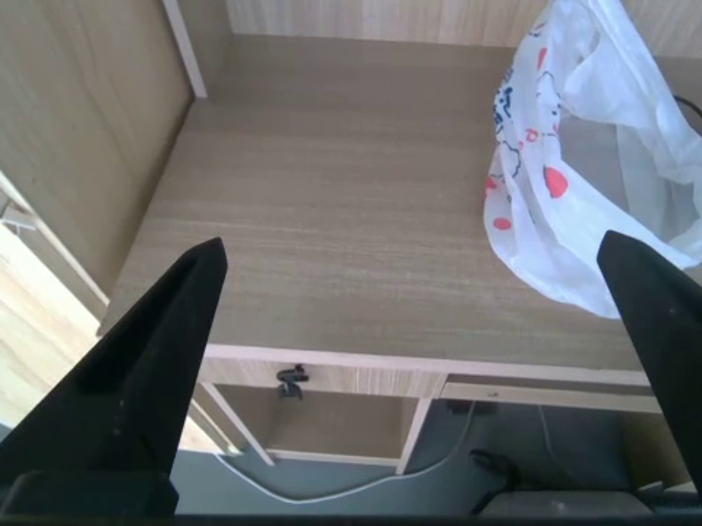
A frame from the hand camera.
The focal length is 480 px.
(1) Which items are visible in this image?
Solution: A desk, a plastic bag, cables and black gripper fingers
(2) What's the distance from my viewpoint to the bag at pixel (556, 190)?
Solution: 39.4cm.
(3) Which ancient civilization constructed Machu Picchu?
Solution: Machu Picchu was constructed by the Inca civilization.
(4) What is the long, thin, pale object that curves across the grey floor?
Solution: A cable
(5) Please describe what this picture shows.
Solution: A robot's dark gripper fingers are positioned above a wood-grain desk that holds a white plastic bag with red and blue markings, with an open compartment and a pale cable visible below.
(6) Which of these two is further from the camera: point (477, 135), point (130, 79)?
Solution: Point (477, 135).
